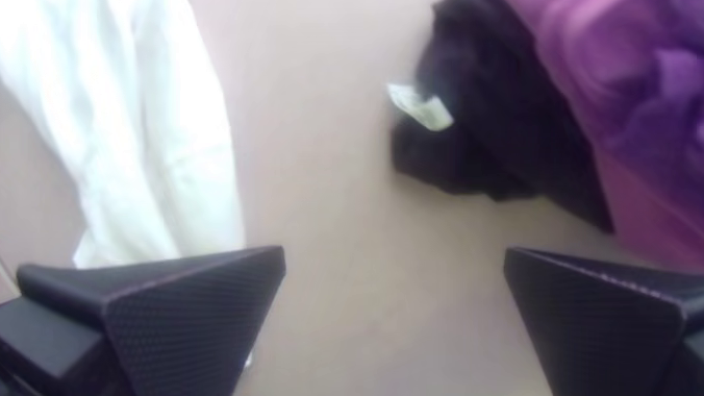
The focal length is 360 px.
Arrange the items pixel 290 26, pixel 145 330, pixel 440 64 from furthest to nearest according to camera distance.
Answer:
pixel 290 26
pixel 440 64
pixel 145 330

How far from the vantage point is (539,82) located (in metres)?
0.153

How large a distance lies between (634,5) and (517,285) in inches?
4.27

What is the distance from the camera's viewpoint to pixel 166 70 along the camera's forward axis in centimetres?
19.2

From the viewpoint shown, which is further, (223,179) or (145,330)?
(223,179)

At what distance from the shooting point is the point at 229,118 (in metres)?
0.224

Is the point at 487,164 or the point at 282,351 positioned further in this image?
the point at 282,351

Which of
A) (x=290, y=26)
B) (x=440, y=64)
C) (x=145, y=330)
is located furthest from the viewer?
(x=290, y=26)

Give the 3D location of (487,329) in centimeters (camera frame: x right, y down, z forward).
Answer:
(9.0, 9.2, 22.1)

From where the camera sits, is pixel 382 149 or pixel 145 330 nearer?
pixel 145 330

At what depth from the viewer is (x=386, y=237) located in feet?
0.725

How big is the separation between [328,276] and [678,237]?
0.695ft

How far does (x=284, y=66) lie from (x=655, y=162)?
21.2 centimetres

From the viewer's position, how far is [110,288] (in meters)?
0.049

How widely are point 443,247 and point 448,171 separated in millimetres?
53

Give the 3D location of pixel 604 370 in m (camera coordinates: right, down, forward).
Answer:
(0.048, 0.036, 0.052)

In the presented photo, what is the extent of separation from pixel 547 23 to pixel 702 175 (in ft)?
0.278

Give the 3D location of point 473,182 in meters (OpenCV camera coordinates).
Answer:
(0.070, -0.008, 0.198)

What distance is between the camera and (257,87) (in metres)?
0.221

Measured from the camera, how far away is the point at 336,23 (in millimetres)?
213

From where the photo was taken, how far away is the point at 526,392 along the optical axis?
22.3 centimetres

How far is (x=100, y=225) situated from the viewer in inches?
8.10

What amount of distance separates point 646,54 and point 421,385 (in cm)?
23.9
